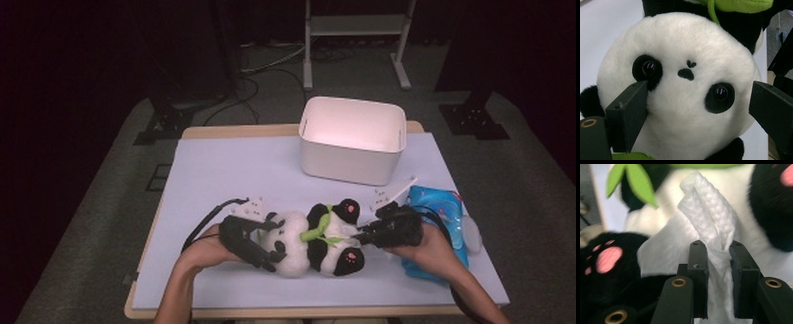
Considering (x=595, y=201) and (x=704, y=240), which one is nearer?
(x=704, y=240)

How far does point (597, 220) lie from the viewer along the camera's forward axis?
3.759 ft

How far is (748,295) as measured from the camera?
0.074 m

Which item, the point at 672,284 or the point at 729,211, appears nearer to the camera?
the point at 672,284

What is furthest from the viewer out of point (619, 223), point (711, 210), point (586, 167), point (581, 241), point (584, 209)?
point (586, 167)

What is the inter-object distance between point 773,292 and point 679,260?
6.1cm

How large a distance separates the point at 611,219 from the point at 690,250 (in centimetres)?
19.8

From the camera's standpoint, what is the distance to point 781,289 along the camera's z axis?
0.062 meters

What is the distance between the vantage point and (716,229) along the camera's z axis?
0.337 feet

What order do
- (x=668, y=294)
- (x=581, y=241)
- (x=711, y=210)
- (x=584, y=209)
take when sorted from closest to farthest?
(x=668, y=294)
(x=711, y=210)
(x=581, y=241)
(x=584, y=209)

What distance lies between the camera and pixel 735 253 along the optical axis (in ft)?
0.280

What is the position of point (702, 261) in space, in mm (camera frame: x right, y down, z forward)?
(7, 8, 79)

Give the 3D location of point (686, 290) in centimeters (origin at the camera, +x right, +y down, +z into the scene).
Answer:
(0.0, 1.7, 6.4)

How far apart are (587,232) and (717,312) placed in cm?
37.2

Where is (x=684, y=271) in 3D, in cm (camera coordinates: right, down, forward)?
(-0.1, 1.2, 8.1)

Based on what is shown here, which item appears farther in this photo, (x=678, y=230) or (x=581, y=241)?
(x=581, y=241)

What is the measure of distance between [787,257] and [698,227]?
0.126 meters

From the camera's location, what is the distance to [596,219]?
3.768 ft

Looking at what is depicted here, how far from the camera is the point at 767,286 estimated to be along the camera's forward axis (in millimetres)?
64

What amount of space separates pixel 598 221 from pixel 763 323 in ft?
4.047

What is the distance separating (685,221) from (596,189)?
0.227 metres

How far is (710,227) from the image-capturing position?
101mm

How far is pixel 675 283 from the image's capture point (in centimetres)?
7.1
